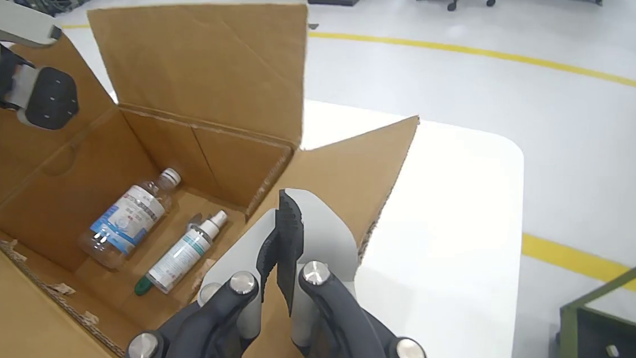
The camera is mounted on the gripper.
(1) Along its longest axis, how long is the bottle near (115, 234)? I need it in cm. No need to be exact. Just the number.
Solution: 18
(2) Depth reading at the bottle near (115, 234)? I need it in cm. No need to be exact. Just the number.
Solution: 39
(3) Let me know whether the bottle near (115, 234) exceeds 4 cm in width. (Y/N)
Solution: Y
